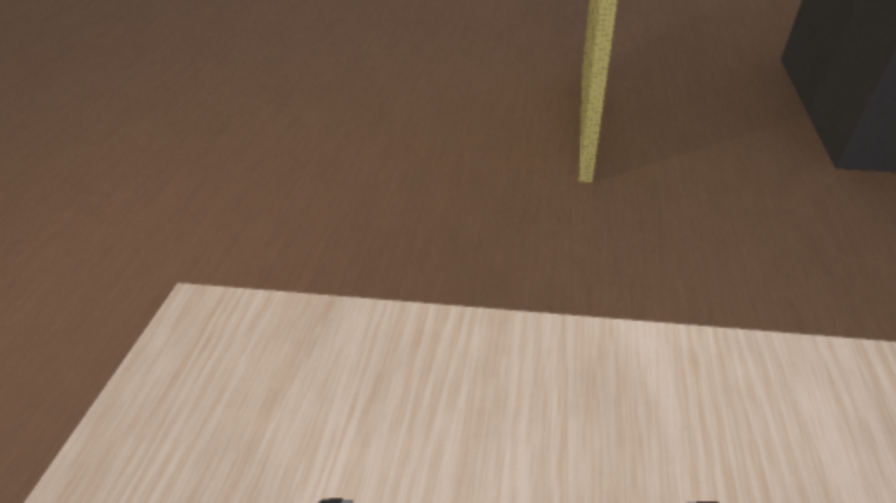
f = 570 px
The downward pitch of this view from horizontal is 42 deg.
